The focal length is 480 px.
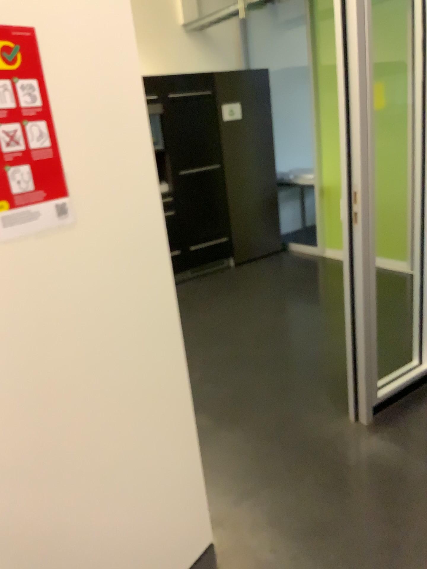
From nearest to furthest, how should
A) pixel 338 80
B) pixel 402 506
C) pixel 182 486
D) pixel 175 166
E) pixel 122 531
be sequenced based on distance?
pixel 122 531, pixel 182 486, pixel 402 506, pixel 338 80, pixel 175 166

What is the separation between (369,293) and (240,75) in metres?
3.33

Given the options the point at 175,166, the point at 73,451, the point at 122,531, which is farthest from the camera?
the point at 175,166

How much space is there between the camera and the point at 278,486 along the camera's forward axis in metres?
1.95

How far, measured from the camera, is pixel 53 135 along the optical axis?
107cm

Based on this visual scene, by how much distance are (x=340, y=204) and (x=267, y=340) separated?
4.80 feet

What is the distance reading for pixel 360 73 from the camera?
1.82 meters

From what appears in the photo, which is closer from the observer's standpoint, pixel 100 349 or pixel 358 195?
pixel 100 349

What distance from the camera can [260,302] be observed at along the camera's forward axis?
4.01m

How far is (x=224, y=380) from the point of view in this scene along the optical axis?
9.28 feet

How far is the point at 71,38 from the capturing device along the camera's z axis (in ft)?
3.54

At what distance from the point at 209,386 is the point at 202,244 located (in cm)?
220

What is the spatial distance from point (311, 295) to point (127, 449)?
2.89m

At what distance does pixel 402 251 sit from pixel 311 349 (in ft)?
5.40

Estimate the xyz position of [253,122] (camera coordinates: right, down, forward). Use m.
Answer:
(0.41, -1.56, 4.84)

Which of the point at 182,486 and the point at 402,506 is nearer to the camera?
the point at 182,486

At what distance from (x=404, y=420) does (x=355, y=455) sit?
361 mm

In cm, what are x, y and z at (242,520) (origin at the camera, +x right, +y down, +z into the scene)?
(11, 90, 181)

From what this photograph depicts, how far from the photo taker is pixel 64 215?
3.65ft

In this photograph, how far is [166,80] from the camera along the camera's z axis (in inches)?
170

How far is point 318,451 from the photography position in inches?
83.8

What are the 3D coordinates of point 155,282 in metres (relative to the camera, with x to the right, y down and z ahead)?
(-0.16, 0.01, 1.37)

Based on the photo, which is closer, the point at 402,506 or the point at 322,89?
the point at 402,506
